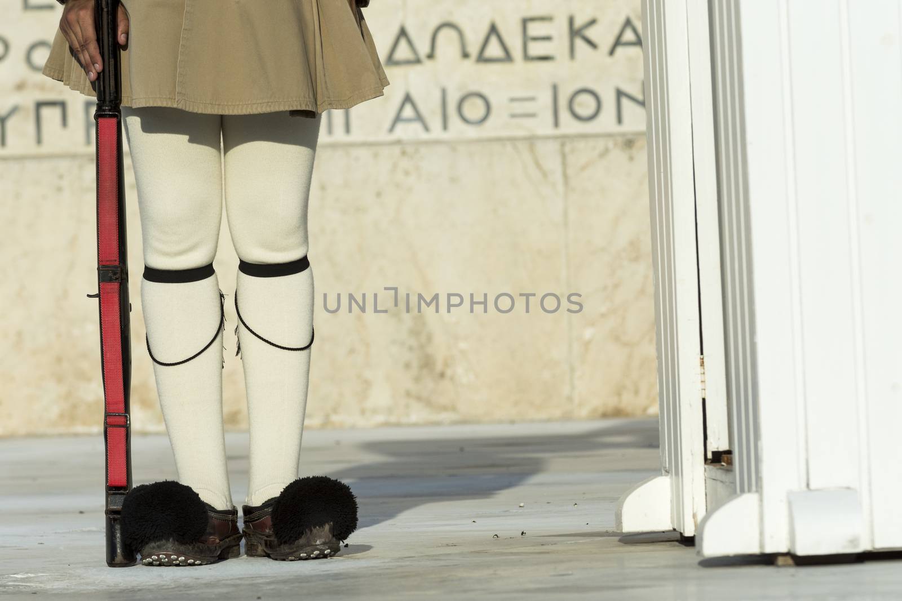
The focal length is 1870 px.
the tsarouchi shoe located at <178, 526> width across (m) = 0.133
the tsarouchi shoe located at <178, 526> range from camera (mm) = 3030
